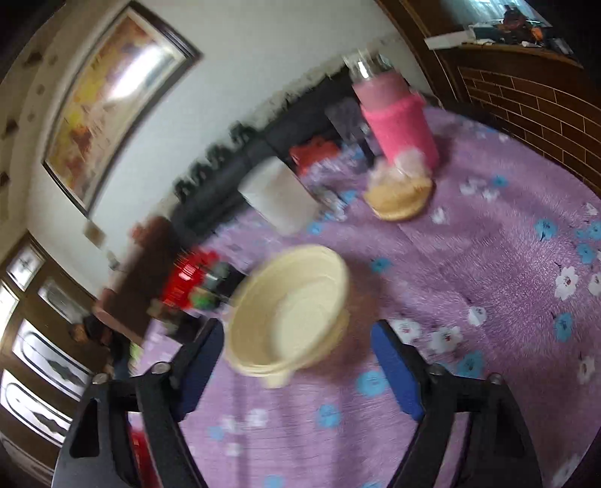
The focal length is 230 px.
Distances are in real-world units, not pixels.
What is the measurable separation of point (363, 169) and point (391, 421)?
0.38 m

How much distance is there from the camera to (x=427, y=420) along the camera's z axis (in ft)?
0.16

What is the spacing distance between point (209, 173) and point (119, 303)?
105.6 centimetres

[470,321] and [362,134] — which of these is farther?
[362,134]

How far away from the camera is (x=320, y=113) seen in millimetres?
1112

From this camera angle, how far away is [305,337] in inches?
9.49

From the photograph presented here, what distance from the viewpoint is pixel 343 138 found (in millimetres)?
353

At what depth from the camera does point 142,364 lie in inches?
17.80

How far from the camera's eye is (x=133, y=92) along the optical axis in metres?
1.02

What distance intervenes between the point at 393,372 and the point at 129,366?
2.37m

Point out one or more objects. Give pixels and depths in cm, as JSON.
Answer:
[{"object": "cream bowl", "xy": [289, 312], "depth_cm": 27.8}, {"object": "pink bottle", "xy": [394, 113], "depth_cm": 22.1}]

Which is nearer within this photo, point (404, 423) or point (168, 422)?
point (168, 422)

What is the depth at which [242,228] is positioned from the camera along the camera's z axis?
0.55 metres

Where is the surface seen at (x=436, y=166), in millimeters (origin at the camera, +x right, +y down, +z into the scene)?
(194, -130, 260)

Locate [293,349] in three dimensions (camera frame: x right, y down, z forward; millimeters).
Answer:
(-4, 97, 237)

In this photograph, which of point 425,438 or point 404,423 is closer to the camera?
point 425,438

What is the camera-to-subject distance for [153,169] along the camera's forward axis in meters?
1.47

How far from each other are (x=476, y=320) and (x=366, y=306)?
0.11 m
